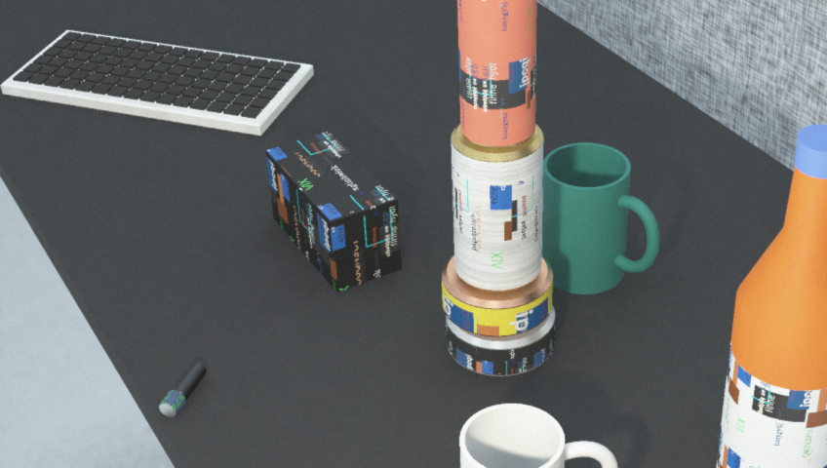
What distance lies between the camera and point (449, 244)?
47.93 inches

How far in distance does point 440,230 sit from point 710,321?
0.255m

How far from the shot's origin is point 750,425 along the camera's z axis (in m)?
0.856

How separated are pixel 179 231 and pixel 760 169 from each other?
536mm

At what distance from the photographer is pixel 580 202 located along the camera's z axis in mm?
1100

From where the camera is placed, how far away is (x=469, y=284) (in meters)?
1.046

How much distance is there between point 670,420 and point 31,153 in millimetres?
696

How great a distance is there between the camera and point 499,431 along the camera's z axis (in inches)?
36.59

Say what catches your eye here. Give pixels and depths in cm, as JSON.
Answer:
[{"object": "keyboard", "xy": [161, 81], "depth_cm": 144.7}, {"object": "battery", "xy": [182, 389], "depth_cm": 105.5}]

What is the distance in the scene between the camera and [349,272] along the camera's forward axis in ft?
3.813

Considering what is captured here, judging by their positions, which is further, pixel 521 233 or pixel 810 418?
pixel 521 233

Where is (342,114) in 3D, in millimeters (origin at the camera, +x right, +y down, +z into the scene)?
(-71, -121, 1409)

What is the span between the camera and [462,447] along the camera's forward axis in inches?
34.99

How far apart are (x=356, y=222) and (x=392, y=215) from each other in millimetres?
34

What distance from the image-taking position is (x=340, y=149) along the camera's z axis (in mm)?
1214

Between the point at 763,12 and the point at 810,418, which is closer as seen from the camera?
the point at 810,418

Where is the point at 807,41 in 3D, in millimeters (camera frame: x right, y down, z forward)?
(419, -205, 1485)

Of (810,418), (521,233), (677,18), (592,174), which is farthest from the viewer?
(677,18)
